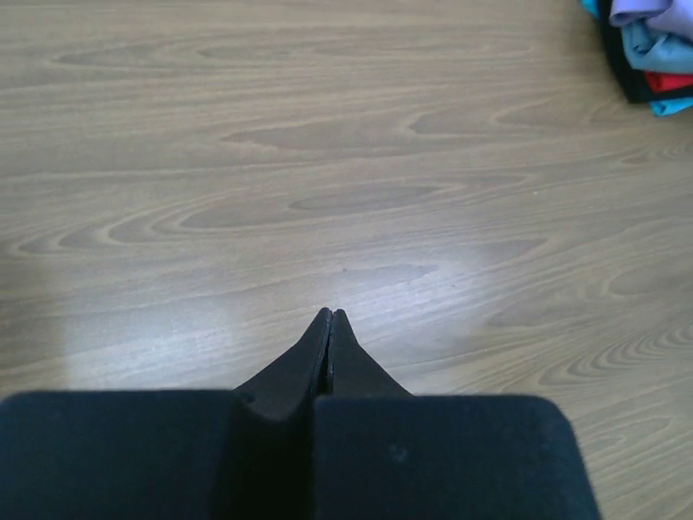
Q1. How far from the camera would you say the spot at pixel (517,430) is in centimetres?
A1. 3.1cm.

Q2. How far from the camera would you say the spot at pixel (651,288) is in centimetres?
A2. 47.0cm.

Q3. How far from the camera would you say the spot at pixel (474,280) is in centimetres?
A3. 41.7cm.

Q4. How far from the camera would you say the spot at pixel (230,113) is in centimetres?
A4. 39.6cm.

Q5. How far from the camera would you say the spot at pixel (467,105) is in centimetres?
A5. 46.8cm.

Q6. How far from the camera would you say the spot at pixel (429,114) is in centimetres?
A6. 45.3cm.

Q7. How far is the spot at pixel (230,113) from the spot at pixel (247,349) in centimetres?
A7. 21.9cm.

Q8. Depth estimate for the spot at pixel (247,349), please. Measure in centimetres.
A8. 34.9cm.

